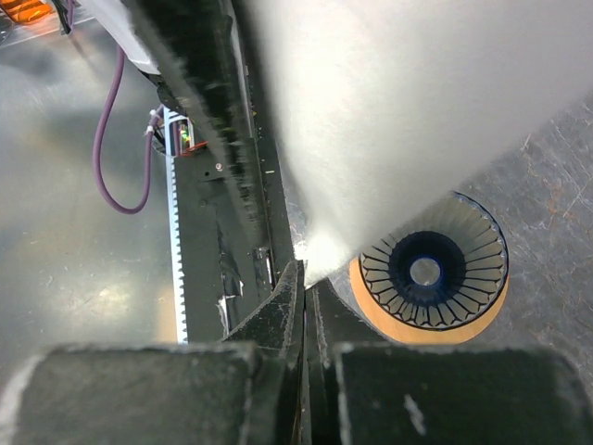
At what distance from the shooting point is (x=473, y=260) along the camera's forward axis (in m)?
0.29

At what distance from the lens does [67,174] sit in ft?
1.99

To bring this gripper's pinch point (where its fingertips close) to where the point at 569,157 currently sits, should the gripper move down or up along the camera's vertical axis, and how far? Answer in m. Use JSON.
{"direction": "up", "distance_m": 0.093}

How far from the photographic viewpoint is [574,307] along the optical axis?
0.40 meters

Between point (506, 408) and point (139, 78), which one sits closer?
point (506, 408)

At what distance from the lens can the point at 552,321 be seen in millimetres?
403

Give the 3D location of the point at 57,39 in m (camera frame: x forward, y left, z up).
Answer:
(0.693, 0.408, 0.314)

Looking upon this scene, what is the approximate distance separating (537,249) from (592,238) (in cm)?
5.7

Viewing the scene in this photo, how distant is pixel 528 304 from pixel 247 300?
31.3cm

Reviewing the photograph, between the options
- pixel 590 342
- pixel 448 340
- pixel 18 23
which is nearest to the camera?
pixel 448 340

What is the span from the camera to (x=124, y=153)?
0.59 m

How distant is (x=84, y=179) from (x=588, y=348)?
669 millimetres

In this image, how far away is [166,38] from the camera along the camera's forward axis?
7.2 centimetres

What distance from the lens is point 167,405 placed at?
0.104ft

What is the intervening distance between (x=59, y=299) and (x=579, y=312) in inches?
24.82

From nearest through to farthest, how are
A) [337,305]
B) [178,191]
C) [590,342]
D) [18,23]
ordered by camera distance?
[337,305], [590,342], [178,191], [18,23]

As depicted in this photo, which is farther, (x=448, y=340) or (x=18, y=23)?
(x=18, y=23)

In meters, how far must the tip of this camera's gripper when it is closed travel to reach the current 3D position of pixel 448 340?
0.19

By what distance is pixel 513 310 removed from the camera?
414 millimetres

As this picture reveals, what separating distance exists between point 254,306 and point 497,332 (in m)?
0.27

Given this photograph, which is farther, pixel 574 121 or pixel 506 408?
pixel 574 121

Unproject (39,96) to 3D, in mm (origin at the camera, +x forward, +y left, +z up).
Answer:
(667, 422, 207)

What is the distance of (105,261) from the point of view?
21.54 inches

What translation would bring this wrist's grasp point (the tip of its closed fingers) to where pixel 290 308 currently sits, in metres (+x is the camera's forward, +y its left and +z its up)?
(-0.051, 0.005, -0.003)

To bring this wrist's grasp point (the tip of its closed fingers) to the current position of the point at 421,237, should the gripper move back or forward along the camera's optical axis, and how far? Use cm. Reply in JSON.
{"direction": "forward", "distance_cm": 16.9}

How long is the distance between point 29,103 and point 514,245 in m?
0.75

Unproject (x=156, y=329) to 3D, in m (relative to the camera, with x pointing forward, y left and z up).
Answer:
(0.502, 0.174, -0.133)
